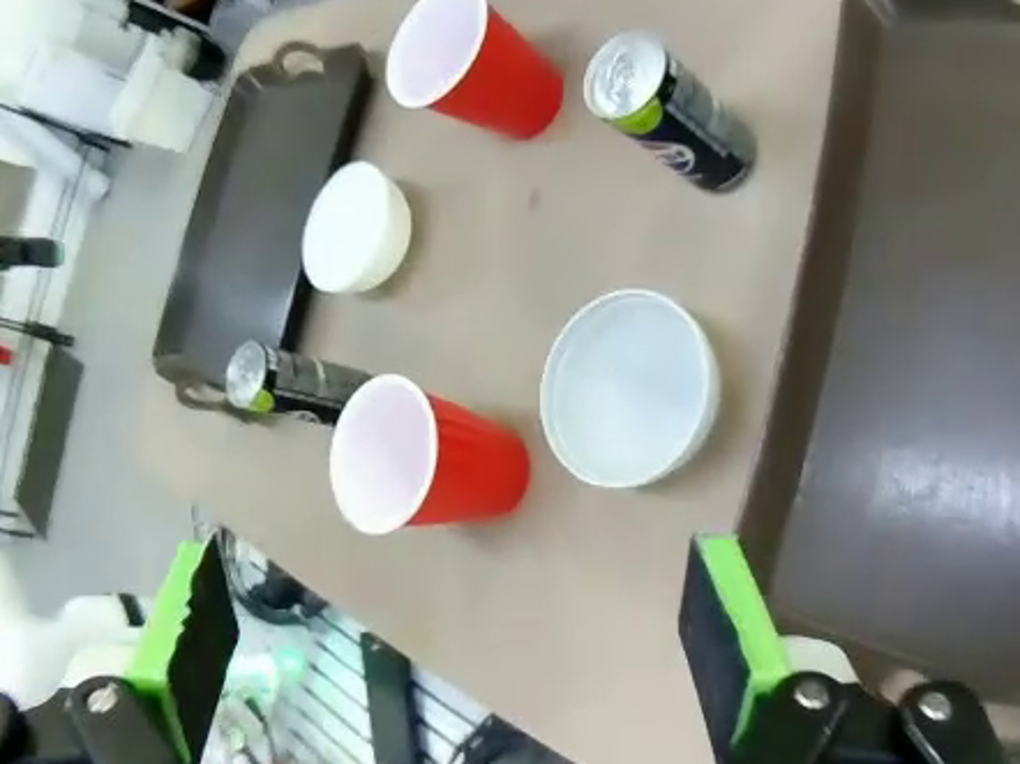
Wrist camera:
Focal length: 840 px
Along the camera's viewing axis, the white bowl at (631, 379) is 0.507 m out.
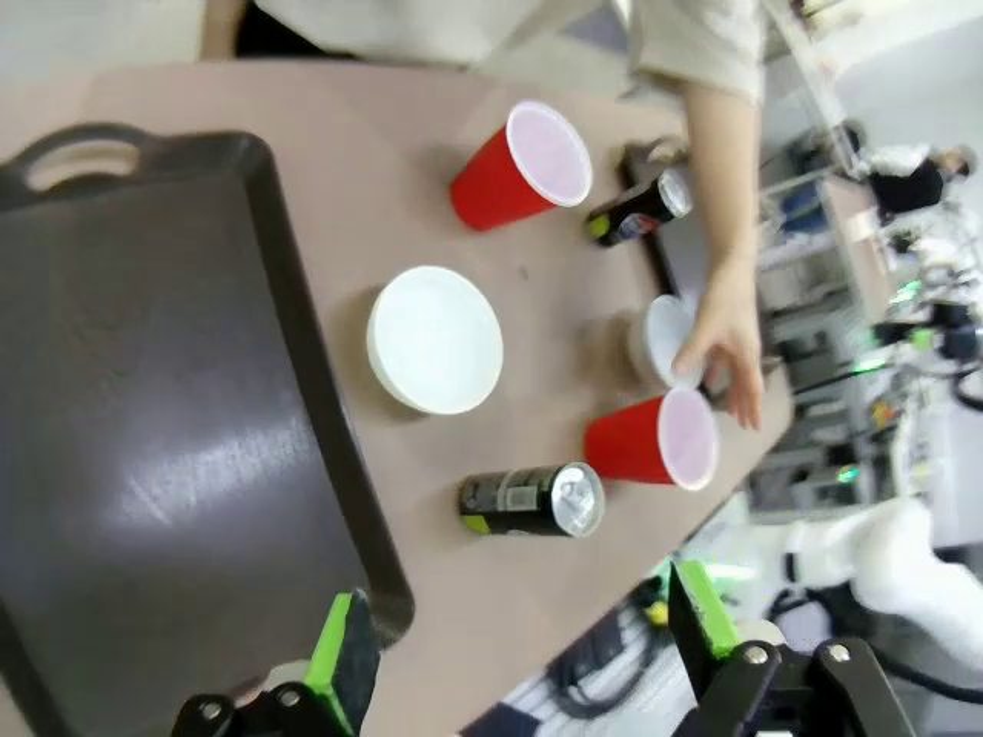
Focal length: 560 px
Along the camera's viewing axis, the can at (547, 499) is 0.383 m out.
